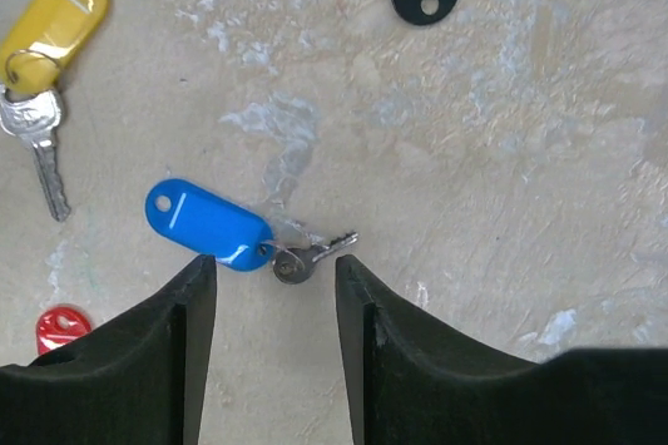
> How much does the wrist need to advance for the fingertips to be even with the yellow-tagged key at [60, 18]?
about 0.072 meters
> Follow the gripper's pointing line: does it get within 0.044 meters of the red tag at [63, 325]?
no
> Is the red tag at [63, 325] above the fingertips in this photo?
no
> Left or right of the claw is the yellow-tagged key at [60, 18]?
left
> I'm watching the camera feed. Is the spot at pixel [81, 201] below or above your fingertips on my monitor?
above
